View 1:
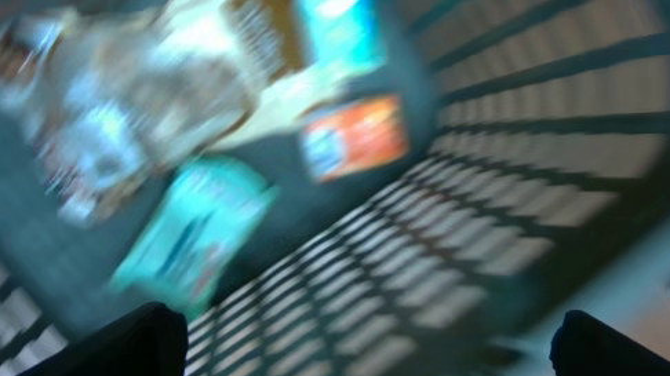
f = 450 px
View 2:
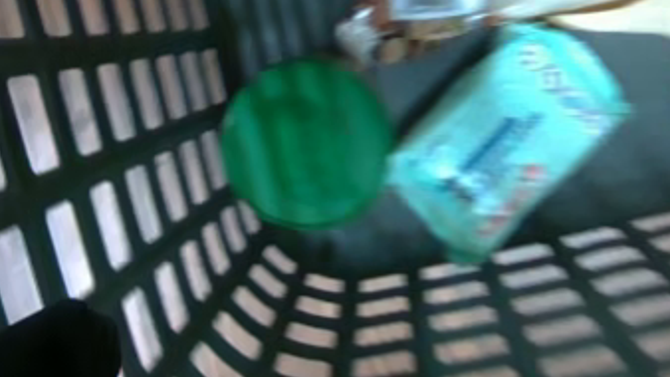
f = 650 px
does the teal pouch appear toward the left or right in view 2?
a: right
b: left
a

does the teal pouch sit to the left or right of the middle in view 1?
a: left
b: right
a

